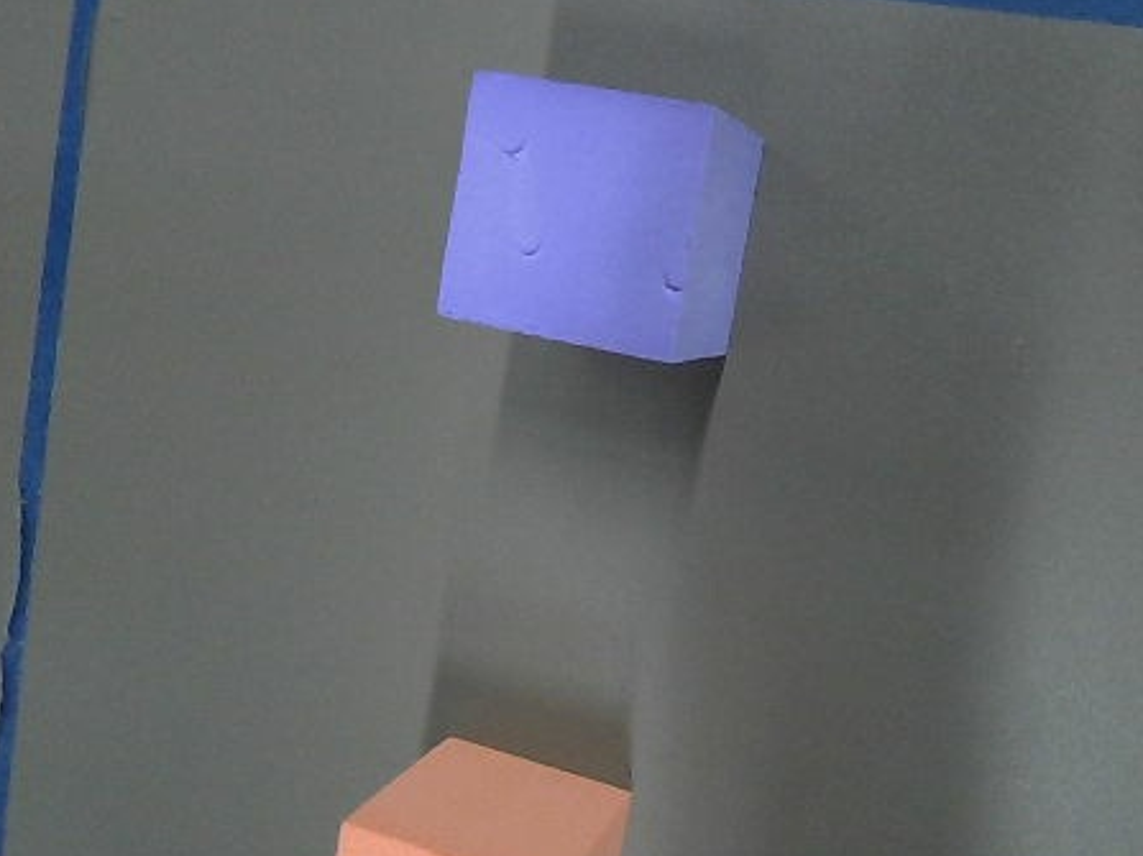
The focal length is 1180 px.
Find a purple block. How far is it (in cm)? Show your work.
Location: (602, 205)
Opposite edges: (578, 344), (620, 92)
Apparent span = √((620 - 578)² + (344 - 92)²) = 255 px
Real span ≈ 5.9 cm
Depth = focal length × real span / apparent span = 1180 × 5.9 / 255 = 27.3 cm
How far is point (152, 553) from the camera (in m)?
0.388
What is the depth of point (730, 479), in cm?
33.4
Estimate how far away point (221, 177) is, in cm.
37.1
